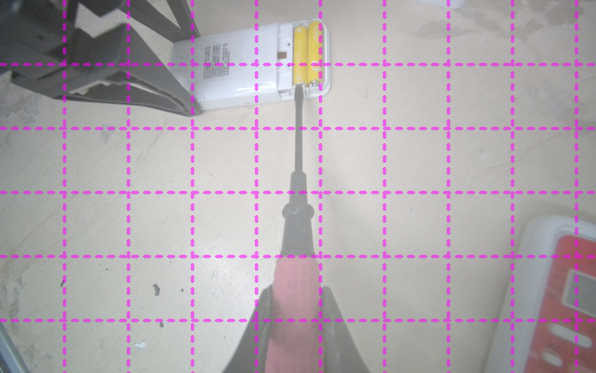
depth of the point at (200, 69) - 15.8 cm
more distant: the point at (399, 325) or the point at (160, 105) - The point at (160, 105)
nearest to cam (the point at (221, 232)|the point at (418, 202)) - The point at (418, 202)
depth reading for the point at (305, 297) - 7.9 cm
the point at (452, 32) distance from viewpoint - 14.2 cm
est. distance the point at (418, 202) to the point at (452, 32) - 11.1 cm
